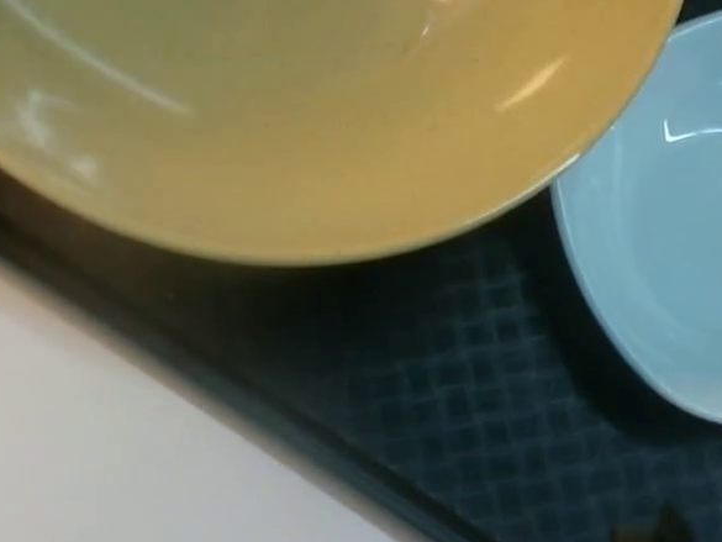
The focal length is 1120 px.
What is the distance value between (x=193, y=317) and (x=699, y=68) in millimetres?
187

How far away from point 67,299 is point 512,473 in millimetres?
150

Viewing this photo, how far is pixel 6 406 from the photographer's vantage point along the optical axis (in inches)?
14.17

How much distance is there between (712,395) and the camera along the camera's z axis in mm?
347

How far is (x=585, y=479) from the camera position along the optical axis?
1.153ft

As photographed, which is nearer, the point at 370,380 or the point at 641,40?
the point at 641,40

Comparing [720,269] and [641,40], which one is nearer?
[641,40]

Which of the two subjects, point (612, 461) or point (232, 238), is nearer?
point (232, 238)

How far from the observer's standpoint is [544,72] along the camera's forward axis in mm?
327

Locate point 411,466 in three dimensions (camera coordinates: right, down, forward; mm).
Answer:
(16, 62, 352)

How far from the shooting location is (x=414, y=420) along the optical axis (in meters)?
0.356

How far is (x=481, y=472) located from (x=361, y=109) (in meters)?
0.121

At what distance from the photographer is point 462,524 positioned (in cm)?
34.8

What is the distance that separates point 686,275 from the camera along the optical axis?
0.367m

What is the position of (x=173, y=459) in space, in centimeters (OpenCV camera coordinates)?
(-5.7, 5.8, 35.5)

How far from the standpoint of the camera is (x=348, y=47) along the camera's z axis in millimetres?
373

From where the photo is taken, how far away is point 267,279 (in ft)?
1.205

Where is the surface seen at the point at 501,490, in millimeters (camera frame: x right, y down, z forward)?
(44, 70, 351)

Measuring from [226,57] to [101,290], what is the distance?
3.30 inches

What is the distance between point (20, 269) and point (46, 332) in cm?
2.1
